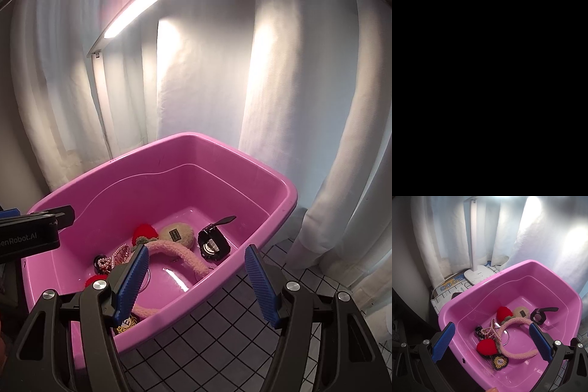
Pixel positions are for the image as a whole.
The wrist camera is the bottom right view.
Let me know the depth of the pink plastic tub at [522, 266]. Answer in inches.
~10.7 inches
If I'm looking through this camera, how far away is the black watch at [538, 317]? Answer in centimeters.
~32.1 centimeters
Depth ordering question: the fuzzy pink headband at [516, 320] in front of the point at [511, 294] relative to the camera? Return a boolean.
true
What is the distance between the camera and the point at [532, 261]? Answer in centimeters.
~28.9 centimeters
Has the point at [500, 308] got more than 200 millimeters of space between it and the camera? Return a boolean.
true
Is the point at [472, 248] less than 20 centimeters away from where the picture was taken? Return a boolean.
false
